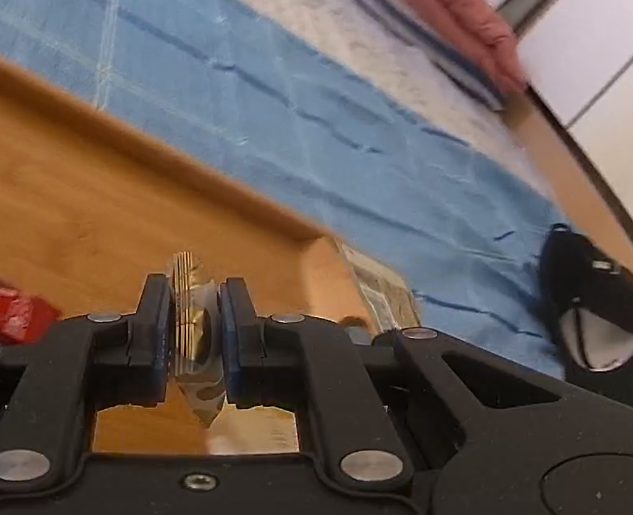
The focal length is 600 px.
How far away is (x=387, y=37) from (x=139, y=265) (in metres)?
1.048

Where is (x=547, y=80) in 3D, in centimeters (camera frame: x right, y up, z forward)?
(62.7, 43.5, 147.1)

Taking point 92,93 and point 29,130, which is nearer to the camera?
point 29,130

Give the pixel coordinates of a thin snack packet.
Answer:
(190, 282)

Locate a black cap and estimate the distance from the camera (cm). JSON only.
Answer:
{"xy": [597, 322], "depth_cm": 81.1}

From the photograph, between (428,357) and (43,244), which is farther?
(43,244)

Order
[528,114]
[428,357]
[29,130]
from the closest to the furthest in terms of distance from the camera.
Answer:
1. [428,357]
2. [29,130]
3. [528,114]

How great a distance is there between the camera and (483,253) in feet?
2.282

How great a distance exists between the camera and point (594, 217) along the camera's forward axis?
4.163 ft

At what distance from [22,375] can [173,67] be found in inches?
17.10

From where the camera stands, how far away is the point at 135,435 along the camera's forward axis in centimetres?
24.2

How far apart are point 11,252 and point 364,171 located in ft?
1.394

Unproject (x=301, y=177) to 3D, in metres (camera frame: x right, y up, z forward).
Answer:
(-0.012, 0.068, 0.514)

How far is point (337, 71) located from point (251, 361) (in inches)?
29.39

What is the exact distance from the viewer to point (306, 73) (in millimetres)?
700

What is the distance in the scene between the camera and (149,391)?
9.8 cm

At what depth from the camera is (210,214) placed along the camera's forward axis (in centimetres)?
37.4

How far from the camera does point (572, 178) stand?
133.8 cm

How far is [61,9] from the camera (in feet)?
1.307
